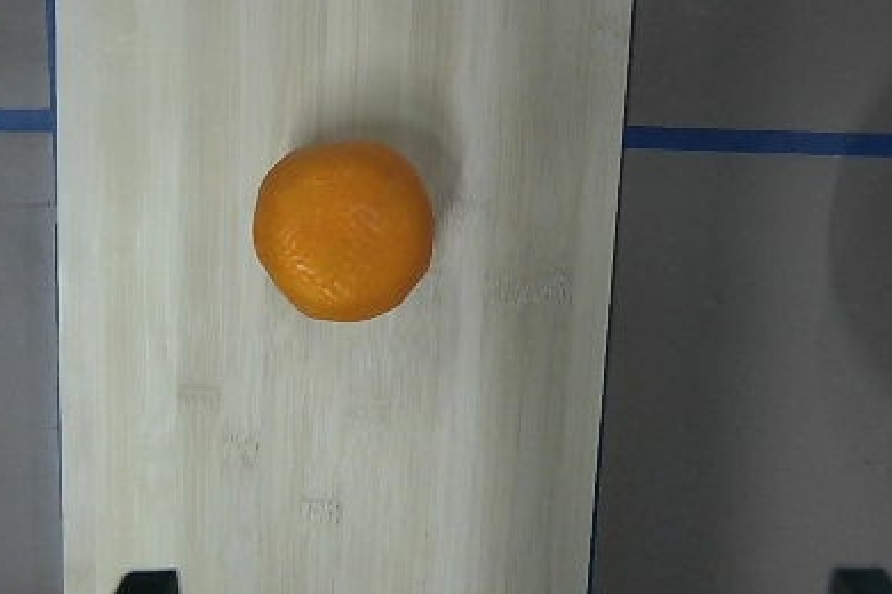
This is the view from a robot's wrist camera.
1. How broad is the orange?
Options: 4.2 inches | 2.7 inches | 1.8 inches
2.7 inches
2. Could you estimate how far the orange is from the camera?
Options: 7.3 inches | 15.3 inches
15.3 inches
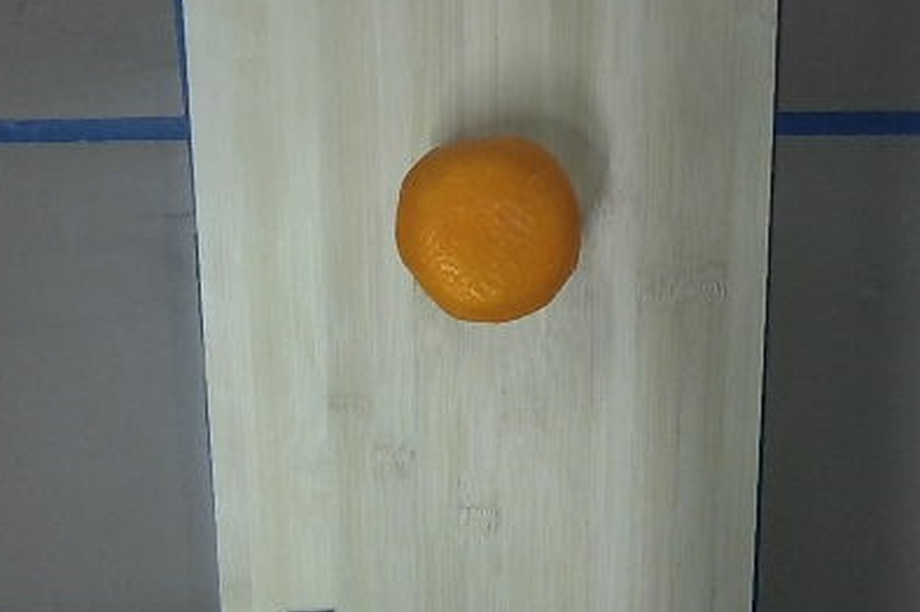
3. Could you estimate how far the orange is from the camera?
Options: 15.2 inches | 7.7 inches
15.2 inches
